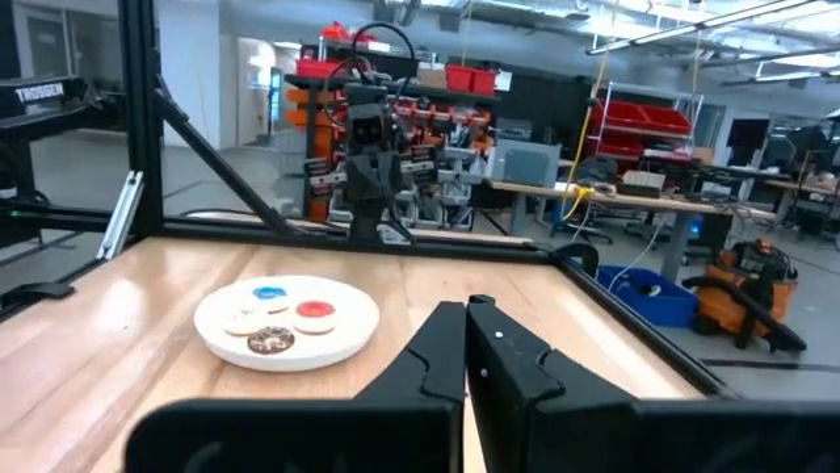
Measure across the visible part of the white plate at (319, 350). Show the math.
Physical span ≈ 18.4 cm
Opposite edges: (194, 323), (377, 323)
Span in the image = 377 - 194 = 183 px
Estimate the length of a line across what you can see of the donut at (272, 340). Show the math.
Physical span ≈ 4.4 cm
Opposite edges: (247, 340), (294, 340)
Span in the image = 294 - 247 = 47 px
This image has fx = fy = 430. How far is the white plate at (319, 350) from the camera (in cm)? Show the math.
Depth = focal length · physical span / span in the image = 430 · 18.4 / 183 = 43.2 cm
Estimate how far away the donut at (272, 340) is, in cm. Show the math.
Depth = focal length · physical span / span in the image = 430 · 4.4 / 47 = 40.3 cm
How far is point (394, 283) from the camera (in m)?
0.626
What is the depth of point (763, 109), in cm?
461.2
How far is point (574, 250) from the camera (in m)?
0.791
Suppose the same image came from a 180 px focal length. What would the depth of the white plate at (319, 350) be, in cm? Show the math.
Depth = focal length · physical span / span in the image = 180 · 18.4 / 183 = 18.1 cm
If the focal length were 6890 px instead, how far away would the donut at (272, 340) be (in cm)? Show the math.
Depth = focal length · physical span / span in the image = 6890 · 4.4 / 47 = 645.0 cm
